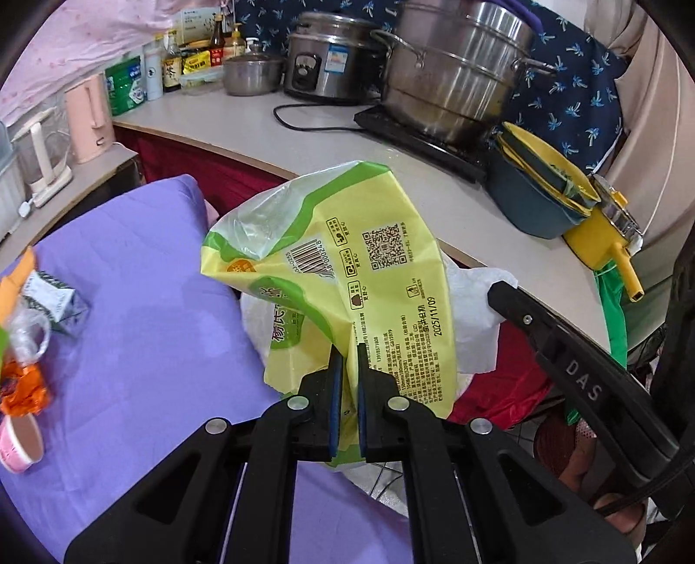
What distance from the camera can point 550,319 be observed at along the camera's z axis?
97 millimetres

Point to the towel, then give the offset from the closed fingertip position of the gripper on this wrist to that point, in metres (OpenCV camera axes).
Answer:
(474, 321), offset (0.082, -0.009, 0.030)

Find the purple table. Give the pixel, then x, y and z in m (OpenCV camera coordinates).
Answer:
(143, 330), at (-0.212, 0.050, 0.214)

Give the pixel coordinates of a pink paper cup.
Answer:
[20,438]

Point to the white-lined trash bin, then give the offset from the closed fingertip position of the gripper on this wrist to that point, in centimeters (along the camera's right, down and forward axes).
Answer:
[256, 321], offset (-7.8, -0.1, 8.7)

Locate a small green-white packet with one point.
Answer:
(52, 297)

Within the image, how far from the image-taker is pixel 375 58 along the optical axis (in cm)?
50.9

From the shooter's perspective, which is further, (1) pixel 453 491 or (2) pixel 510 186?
(2) pixel 510 186

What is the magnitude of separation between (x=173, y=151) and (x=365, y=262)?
650 mm

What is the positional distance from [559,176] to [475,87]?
0.21 meters

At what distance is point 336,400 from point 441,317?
0.07m

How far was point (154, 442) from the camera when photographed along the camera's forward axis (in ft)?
0.51

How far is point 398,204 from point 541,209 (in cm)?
37.5

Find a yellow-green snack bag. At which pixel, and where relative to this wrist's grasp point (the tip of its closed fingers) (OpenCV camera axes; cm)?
(348, 278), offset (0.0, -3.7, 0.2)

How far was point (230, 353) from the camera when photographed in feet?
0.75

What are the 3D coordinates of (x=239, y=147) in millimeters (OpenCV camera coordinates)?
(-182, -226, 381)

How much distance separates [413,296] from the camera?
13.1 cm

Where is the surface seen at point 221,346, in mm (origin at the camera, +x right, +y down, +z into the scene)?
(-122, 62, 230)

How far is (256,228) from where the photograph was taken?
0.12 metres

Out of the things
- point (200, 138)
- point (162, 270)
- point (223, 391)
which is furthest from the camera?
point (200, 138)

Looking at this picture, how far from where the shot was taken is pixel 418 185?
1.312ft

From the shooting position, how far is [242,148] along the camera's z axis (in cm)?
37.9

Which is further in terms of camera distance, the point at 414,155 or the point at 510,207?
the point at 414,155
